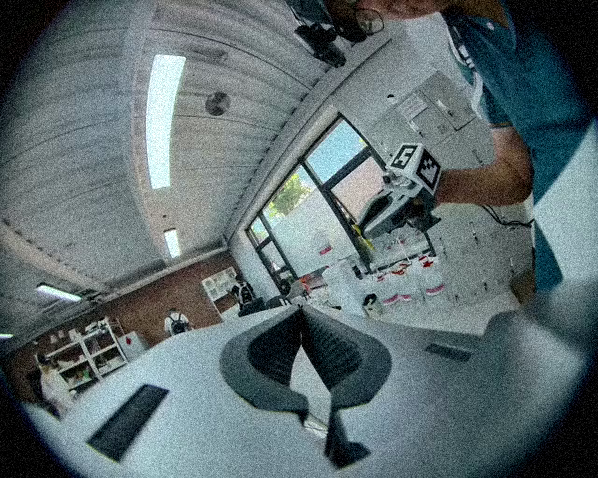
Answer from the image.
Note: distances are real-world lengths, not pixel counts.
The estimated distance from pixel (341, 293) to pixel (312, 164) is 2.46 metres.
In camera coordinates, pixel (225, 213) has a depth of 3.66 metres.
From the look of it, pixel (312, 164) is 2.61 metres from the camera.
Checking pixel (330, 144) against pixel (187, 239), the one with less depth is pixel (330, 144).
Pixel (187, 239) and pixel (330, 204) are 3.98 metres apart.
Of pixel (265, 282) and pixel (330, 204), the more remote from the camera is pixel (265, 282).
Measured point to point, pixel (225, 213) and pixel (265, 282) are 2.45 metres apart.
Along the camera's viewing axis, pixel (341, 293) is 2.18 metres out.
